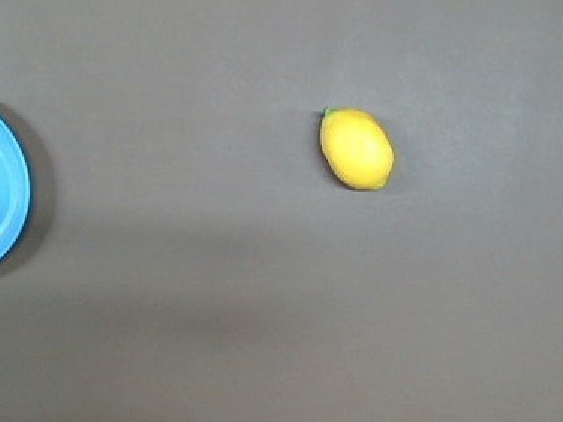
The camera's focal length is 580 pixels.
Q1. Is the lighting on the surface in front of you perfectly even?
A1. No, there are soft, darker shadowed bands across parts of the surface.

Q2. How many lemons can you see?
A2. I can see one lemon.

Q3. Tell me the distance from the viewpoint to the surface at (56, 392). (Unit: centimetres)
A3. 62.8 cm

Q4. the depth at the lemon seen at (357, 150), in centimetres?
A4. 54.3 cm

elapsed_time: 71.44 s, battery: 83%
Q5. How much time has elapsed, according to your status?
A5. The elapsed time is 71.44 s.

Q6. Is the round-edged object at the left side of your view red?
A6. No, it's blue.

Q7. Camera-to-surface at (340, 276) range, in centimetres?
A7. 60.8 cm

